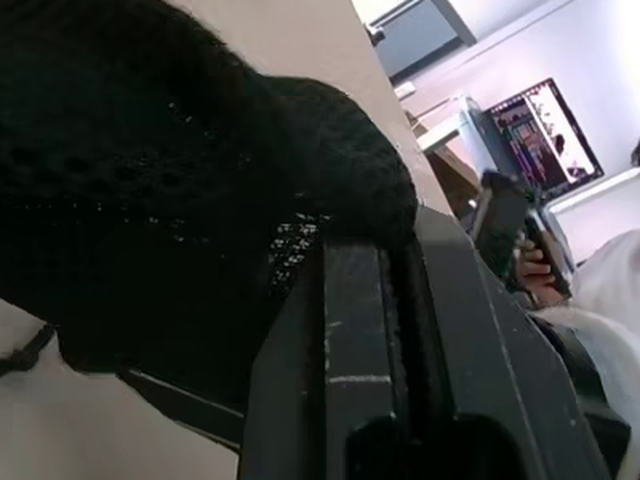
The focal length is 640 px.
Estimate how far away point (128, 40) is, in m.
0.10
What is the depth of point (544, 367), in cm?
6.5
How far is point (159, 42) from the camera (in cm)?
9.4
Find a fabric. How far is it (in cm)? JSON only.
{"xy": [48, 136], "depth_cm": 8.6}
